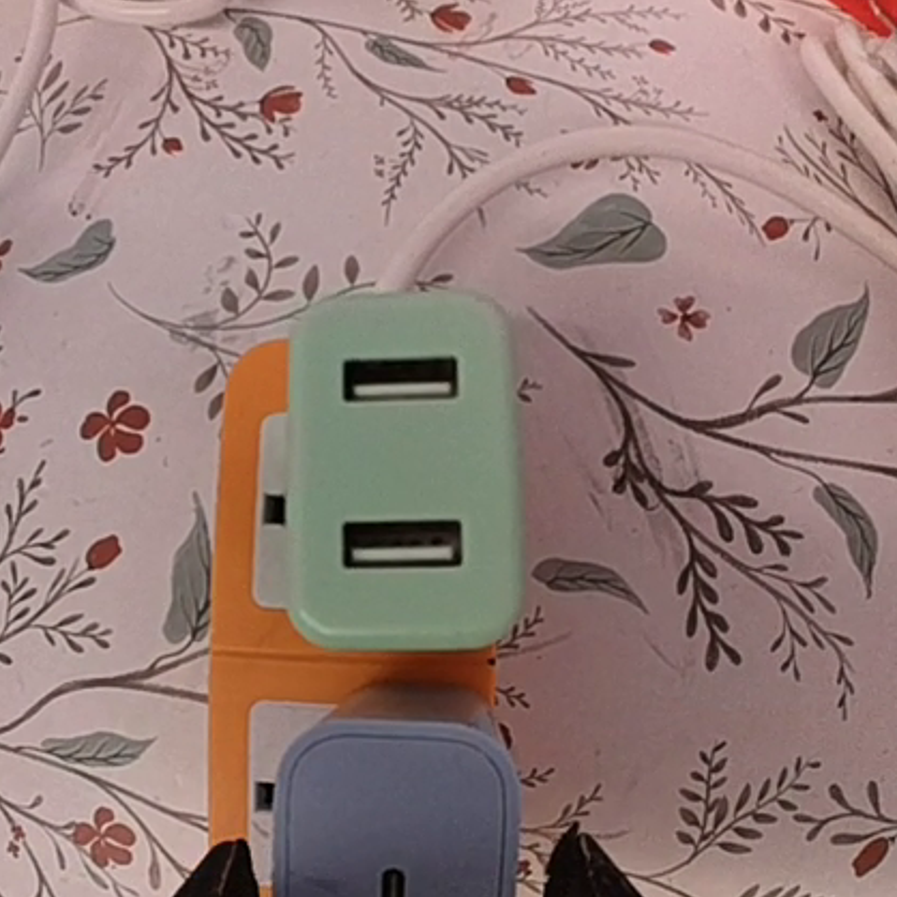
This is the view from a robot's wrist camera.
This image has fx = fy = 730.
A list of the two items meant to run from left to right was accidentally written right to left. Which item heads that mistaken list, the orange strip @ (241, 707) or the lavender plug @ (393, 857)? the lavender plug
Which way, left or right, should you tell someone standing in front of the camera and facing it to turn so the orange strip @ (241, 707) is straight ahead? right
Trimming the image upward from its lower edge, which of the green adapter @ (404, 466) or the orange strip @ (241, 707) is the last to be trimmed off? the green adapter
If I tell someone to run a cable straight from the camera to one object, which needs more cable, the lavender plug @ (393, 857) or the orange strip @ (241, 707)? the orange strip
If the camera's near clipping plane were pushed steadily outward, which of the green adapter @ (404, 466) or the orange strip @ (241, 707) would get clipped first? the green adapter
